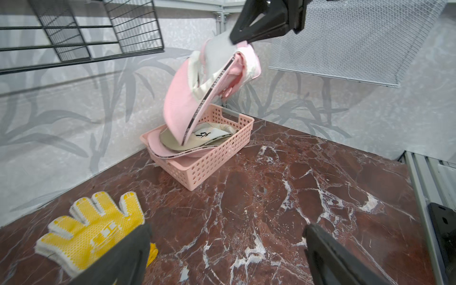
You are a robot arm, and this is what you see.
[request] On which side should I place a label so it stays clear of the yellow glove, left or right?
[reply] right
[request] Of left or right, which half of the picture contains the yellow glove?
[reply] left
